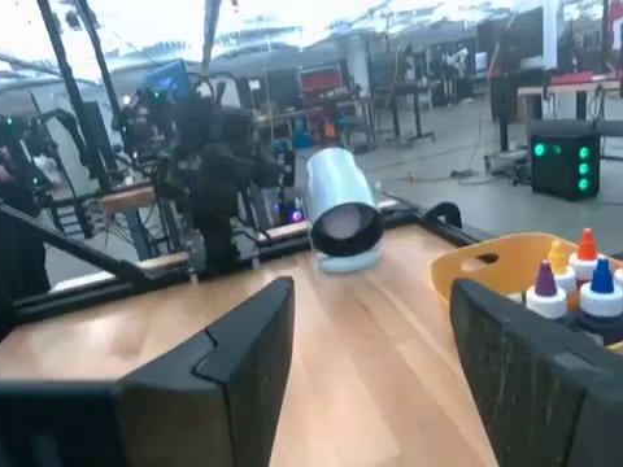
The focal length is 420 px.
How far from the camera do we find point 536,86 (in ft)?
11.81

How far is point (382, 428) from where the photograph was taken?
1.130 feet

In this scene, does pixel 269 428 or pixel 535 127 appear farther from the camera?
pixel 535 127

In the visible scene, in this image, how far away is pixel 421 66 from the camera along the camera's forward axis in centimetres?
496.9

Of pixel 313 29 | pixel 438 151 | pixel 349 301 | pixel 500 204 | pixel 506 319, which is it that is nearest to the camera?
pixel 506 319

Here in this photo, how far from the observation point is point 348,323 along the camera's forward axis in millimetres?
510

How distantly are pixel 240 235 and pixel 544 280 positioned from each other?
22.77 inches

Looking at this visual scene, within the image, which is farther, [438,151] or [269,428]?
[438,151]

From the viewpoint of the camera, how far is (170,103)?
2.111ft

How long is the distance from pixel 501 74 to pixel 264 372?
4917 mm

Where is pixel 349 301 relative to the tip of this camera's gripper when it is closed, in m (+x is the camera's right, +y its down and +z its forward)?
(0.036, 0.073, 0.454)

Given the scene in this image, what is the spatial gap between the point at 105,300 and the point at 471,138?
195.03 inches

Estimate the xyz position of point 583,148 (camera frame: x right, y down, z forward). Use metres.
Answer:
(2.117, -0.660, 3.152)

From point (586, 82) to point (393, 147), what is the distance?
2.50m

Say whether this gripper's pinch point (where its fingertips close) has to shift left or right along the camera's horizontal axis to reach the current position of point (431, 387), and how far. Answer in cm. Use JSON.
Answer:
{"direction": "right", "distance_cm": 9.3}

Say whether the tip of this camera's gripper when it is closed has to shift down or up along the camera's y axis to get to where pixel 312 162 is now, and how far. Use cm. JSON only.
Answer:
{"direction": "up", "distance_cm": 13.0}

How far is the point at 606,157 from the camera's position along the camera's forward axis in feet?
12.23

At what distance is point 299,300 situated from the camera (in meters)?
0.60

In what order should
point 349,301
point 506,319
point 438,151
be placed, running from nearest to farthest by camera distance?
point 506,319, point 349,301, point 438,151

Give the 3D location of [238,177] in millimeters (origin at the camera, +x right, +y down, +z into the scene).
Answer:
(-94, -73, 552)

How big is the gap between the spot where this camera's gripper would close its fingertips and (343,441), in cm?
27.6

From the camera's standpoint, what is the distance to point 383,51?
4.87 meters

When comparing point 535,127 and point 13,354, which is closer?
point 13,354

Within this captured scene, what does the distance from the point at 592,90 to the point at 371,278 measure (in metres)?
3.35

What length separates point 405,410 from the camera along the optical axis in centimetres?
35.7

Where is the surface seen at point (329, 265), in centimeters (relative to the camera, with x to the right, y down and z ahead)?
(2.9, 5.0, 66.0)

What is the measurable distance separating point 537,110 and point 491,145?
2.753ft
